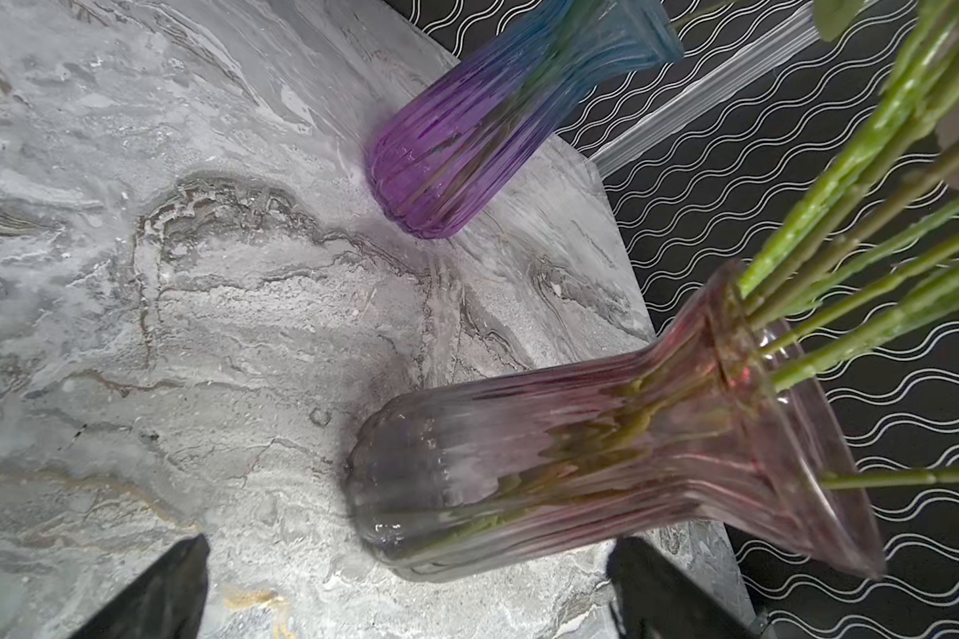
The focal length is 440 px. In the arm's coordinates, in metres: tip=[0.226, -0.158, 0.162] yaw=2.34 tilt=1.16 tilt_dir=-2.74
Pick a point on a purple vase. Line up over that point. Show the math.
Purple vase: pixel (465, 134)
Spot straight below the gripper: (192, 587)
Gap right in the image ~ 0.095 m
Gap up in the image ~ 0.275 m
Image right, in the arm's axes = (cos(yaw), sin(yaw)) = (cos(2.34), sin(2.34)) = (-0.696, 0.718)
Image up, in the arm's axes = (-sin(yaw), cos(yaw)) = (-0.718, -0.696)
Move = gap right * image right + gap up * image up = 0.095 * (-0.696, 0.718) + 0.275 * (-0.718, -0.696) = (-0.264, -0.123) m
Goal = tip + move = (0.226, -0.158) + (-0.264, -0.123) = (-0.038, -0.281) m
Length of the move = sqrt((-0.264)**2 + (-0.123)**2) = 0.291 m
Lined up to begin with (within 0.02 m)? 0.291 >= 0.02, so no
